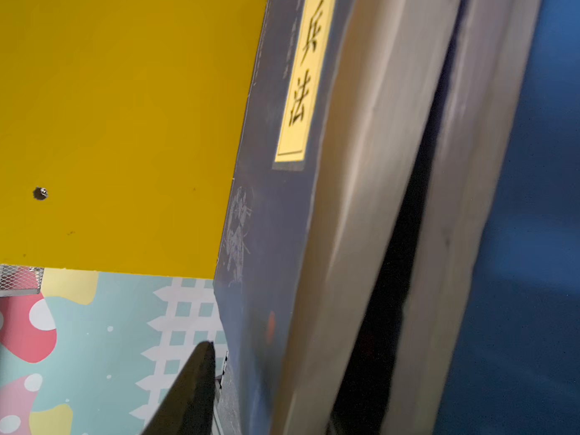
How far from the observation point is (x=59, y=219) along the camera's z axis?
138 mm

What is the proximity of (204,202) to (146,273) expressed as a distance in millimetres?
54

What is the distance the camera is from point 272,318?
84 mm

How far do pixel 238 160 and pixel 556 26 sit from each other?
141 mm

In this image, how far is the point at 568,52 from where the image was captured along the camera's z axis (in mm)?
71

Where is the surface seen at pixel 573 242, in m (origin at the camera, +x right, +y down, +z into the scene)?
(0.061, 0.005, 0.068)

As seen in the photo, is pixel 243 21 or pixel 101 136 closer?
pixel 101 136

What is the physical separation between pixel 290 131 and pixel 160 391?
0.69 m

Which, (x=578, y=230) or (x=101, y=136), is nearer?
(x=578, y=230)

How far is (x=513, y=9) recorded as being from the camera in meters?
0.07

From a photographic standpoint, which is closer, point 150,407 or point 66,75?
point 66,75

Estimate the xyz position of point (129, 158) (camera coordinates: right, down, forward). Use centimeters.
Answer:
(-9.2, -3.2, 15.0)

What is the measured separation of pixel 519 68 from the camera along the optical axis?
0.08 meters

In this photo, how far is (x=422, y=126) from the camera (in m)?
0.06

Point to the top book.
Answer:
(269, 220)

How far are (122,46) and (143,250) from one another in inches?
4.23

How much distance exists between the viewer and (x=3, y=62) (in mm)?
115

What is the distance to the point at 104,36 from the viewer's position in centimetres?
13.4
